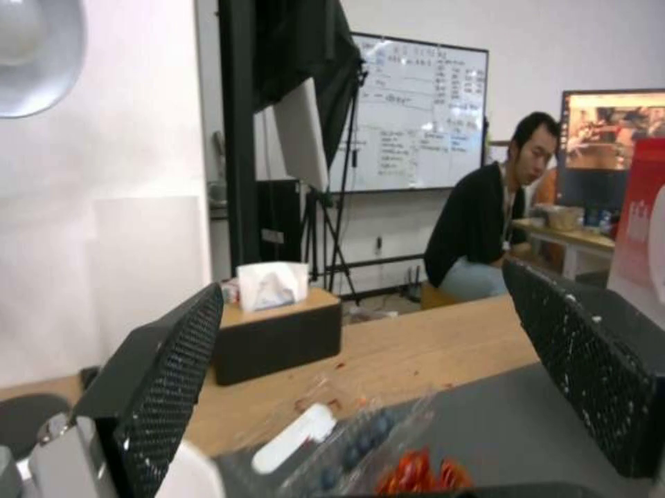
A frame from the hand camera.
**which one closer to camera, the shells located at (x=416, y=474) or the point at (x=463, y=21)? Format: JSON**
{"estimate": "shells located at (x=416, y=474)"}

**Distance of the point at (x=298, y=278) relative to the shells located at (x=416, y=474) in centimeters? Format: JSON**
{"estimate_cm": 34.9}

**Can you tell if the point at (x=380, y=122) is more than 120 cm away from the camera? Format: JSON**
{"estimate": true}

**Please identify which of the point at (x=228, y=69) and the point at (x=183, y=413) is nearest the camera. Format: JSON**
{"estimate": "point at (x=183, y=413)"}

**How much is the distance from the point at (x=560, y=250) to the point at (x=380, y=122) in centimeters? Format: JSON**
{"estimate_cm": 138.6}

